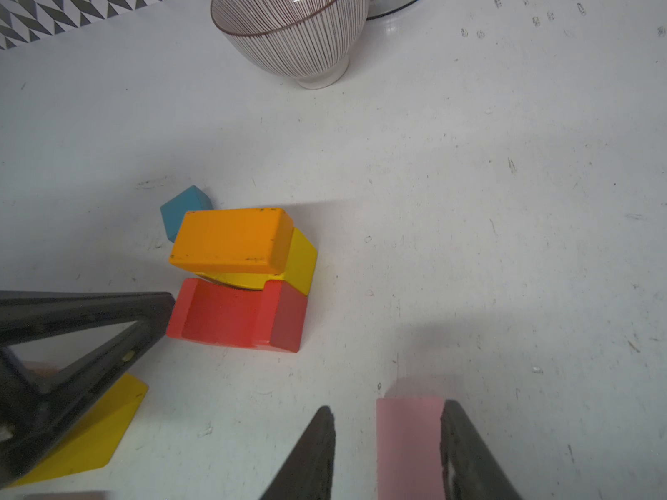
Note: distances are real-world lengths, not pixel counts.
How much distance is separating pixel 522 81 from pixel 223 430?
0.272 meters

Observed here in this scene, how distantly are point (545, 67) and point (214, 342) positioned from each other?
26.3 centimetres

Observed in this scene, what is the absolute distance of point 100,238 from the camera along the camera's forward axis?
0.255 metres

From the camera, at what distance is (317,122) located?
227mm

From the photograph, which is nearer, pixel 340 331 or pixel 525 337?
pixel 525 337

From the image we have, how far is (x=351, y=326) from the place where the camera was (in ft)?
0.488

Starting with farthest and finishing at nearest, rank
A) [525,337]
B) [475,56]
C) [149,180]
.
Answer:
[149,180]
[475,56]
[525,337]

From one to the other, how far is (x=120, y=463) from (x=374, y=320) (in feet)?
0.512

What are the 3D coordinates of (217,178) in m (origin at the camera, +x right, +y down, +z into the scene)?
(-0.087, -0.051, 0.238)

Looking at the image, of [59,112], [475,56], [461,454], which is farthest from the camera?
[59,112]

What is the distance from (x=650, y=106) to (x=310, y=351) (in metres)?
0.237

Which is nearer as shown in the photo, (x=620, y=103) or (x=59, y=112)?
(x=620, y=103)

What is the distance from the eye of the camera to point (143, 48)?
38.0cm

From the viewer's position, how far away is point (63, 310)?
140 mm

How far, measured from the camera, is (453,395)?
11.8 cm

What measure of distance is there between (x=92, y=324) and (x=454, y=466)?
16.2 centimetres

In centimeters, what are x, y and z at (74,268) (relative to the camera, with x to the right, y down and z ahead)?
(-19.3, 1.5, 25.0)

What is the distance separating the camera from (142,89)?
0.338m

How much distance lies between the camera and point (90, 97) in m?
0.366

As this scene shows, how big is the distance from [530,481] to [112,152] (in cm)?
38.7

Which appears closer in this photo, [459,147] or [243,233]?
[243,233]

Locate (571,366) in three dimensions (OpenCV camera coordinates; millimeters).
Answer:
(105, 48, 105)

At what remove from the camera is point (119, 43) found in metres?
0.408
